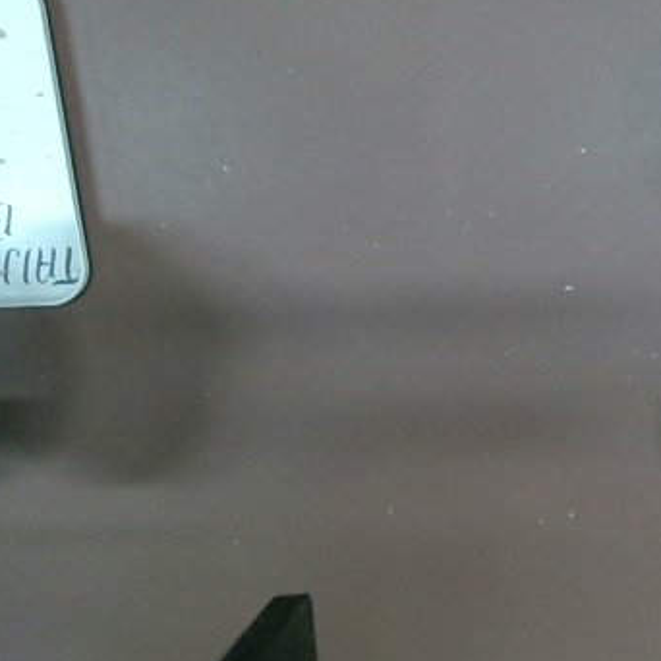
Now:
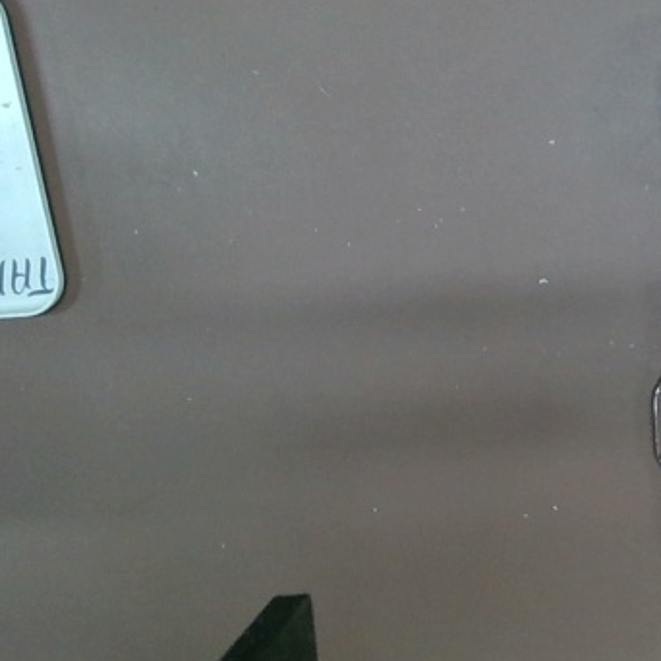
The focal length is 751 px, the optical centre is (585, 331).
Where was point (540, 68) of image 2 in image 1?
[574, 77]
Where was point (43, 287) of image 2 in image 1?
[68, 276]
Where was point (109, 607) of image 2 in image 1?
[118, 600]
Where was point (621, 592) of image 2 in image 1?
[633, 601]
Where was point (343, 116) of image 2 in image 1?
[375, 118]
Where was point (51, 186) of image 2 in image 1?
[80, 176]
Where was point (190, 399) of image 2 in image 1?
[210, 393]
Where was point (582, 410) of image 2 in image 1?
[602, 418]
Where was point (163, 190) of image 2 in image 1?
[192, 184]
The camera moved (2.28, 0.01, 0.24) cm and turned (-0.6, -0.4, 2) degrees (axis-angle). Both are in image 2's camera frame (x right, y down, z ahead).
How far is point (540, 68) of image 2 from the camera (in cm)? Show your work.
Same point in image 1: (574, 77)
Lens distortion: small
Without the rotation = (574, 77) rotated by (0.6, 0.4, -2) degrees = (570, 69)
Disparity in x = 570 - 540 = 30 px
Pixels from centre = 570 - 585 = -15 px
Depth = (focal length · move right - pixels from centre · move ahead) / disparity = (751 · 2.28 - (-15) · 0.24) / 30 = (1712.28 - (-3.6)) / 30 = 1715.88 / 30 = 57.2 cm
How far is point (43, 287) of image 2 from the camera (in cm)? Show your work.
Same point in image 1: (68, 276)
Lens distortion: too large to triangulate
Depth by eye ≈ 61.1 cm
